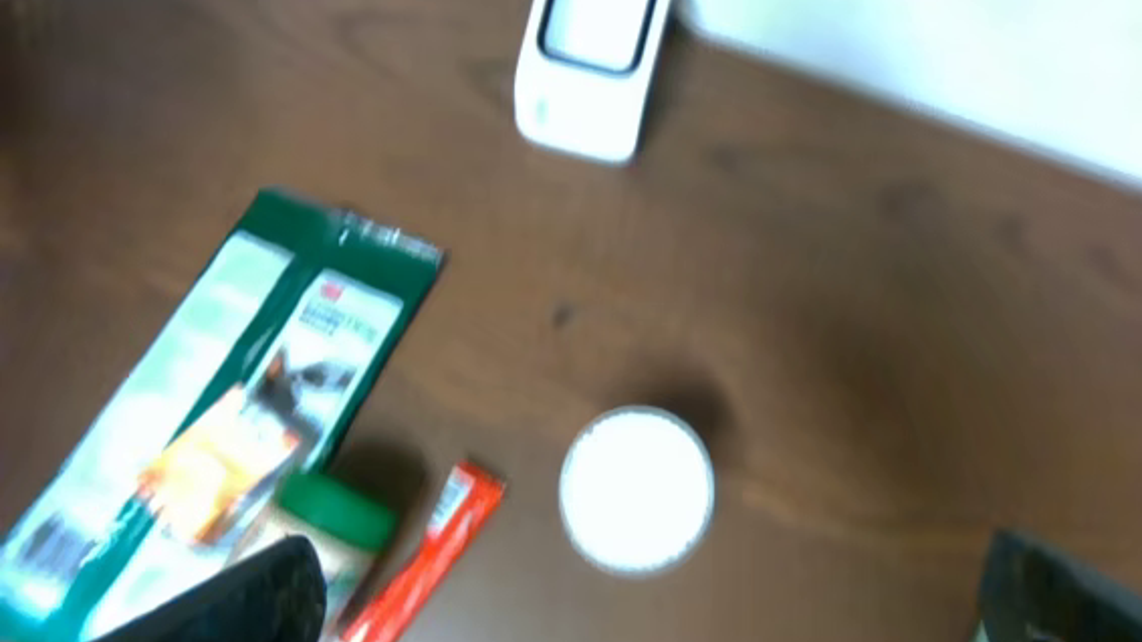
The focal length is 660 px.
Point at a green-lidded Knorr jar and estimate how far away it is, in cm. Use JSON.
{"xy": [319, 511], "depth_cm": 34.1}
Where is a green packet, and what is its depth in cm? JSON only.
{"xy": [226, 414], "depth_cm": 37.3}
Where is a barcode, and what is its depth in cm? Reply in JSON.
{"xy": [454, 493], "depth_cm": 39.7}
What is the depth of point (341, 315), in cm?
42.6
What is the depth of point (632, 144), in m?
0.467
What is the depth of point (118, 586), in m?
0.365
